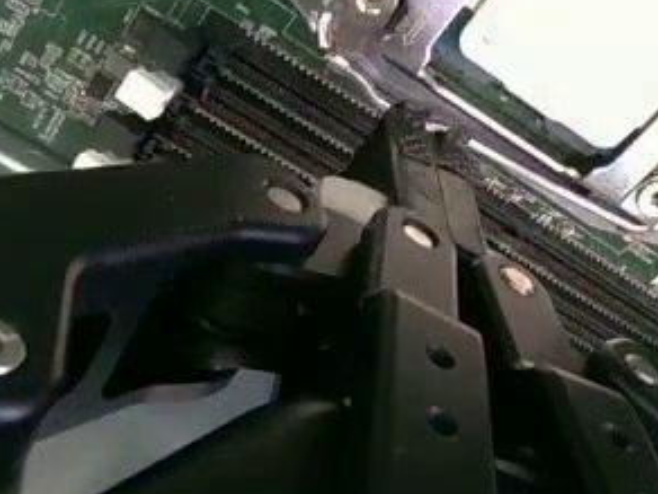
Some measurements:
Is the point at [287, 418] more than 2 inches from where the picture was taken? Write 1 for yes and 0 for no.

1

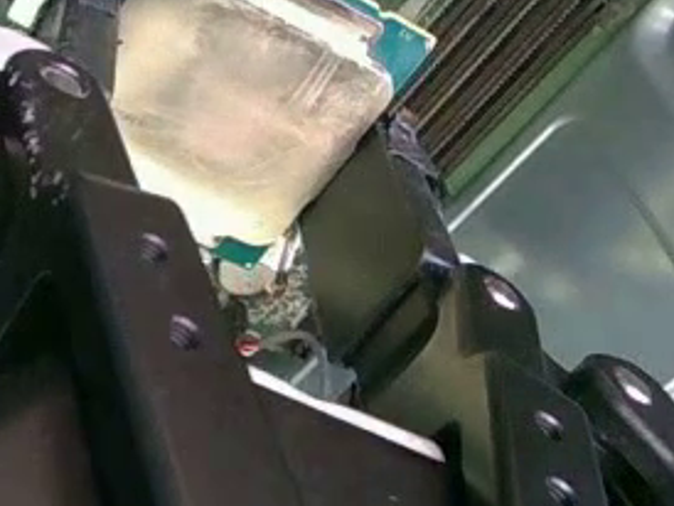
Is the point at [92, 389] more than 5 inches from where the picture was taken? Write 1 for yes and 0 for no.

0

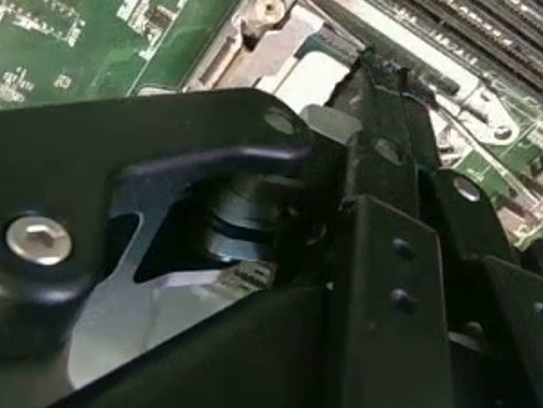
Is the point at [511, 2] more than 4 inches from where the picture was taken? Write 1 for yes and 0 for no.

1

